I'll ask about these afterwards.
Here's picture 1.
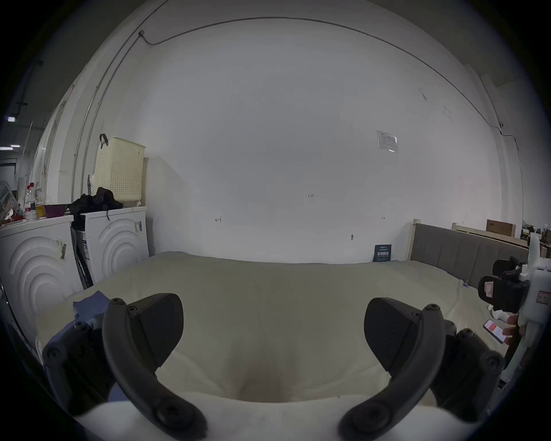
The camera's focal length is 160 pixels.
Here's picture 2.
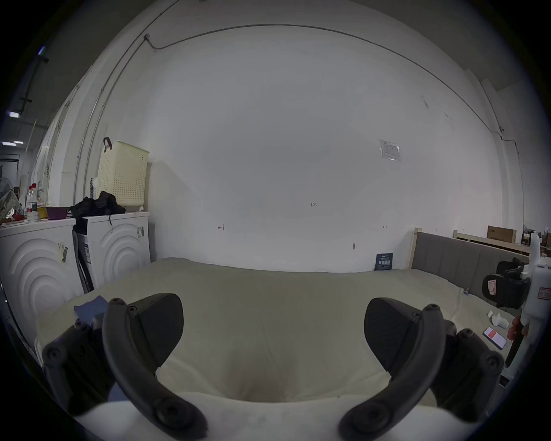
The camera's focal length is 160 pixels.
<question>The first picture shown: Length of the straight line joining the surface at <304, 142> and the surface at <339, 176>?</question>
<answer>Somewhere around 13.6 inches.</answer>
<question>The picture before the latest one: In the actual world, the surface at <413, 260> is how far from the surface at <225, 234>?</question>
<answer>About 59.6 inches, straight-line.</answer>
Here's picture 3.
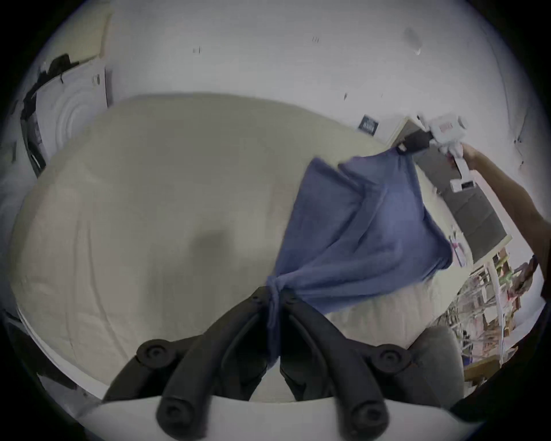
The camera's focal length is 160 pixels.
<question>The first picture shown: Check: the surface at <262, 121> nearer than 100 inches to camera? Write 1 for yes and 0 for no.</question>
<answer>1</answer>
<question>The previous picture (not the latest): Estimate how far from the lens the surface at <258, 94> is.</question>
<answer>41.0 inches.</answer>
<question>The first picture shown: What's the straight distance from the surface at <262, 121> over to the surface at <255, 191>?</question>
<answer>My estimate is 20.7 inches.</answer>
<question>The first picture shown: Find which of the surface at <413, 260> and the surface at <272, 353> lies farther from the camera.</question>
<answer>Farther: the surface at <413, 260></answer>
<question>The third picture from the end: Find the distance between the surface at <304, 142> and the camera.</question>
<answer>I'd say 41.6 inches.</answer>
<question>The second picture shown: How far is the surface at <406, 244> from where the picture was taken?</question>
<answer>It's roughly 44.0 inches from the lens.</answer>
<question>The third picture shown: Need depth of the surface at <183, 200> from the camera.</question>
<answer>About 8.6 inches from the camera.</answer>
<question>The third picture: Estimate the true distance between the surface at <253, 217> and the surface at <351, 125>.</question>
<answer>Best guess: 48.3 inches.</answer>
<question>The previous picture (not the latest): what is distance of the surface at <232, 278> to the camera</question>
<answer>Looks like 35.0 inches.</answer>
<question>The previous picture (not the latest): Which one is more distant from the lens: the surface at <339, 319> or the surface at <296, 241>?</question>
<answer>The surface at <296, 241> is the farther one.</answer>
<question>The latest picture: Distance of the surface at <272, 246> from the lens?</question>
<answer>About 8.6 inches from the camera.</answer>
